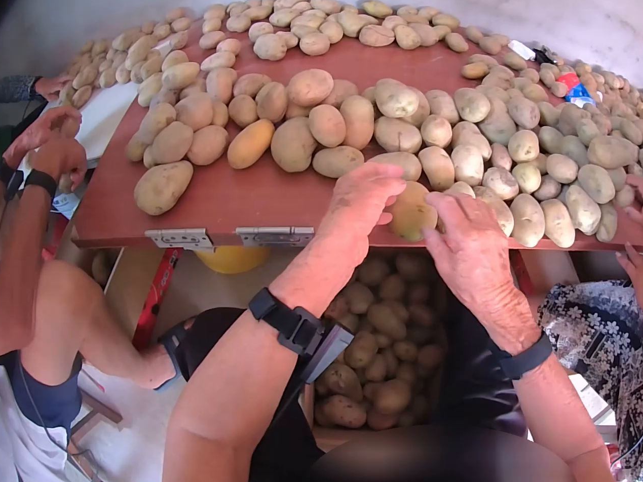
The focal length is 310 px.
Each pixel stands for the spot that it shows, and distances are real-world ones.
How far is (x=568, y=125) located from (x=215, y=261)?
757 millimetres

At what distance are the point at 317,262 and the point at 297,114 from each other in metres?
0.289

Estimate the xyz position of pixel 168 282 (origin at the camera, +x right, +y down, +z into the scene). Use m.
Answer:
(-0.425, 0.099, 0.770)

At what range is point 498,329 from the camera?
0.246m

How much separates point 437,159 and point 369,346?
35.9 cm

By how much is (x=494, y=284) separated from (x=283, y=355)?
0.651 ft

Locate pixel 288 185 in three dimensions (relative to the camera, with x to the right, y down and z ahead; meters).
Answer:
(-0.048, -0.076, 0.427)

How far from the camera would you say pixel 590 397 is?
23.47 inches

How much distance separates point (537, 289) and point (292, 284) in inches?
26.96

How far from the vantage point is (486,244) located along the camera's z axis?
0.836 feet

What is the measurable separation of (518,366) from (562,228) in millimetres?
265

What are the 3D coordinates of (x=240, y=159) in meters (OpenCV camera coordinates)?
(-0.117, -0.112, 0.417)

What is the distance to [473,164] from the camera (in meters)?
0.407

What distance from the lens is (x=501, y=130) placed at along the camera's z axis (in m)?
0.441

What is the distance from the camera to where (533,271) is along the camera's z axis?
0.648 metres

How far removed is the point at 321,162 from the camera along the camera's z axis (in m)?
0.421

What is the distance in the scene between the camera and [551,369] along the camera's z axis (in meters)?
0.219

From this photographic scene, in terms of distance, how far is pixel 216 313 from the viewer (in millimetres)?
325
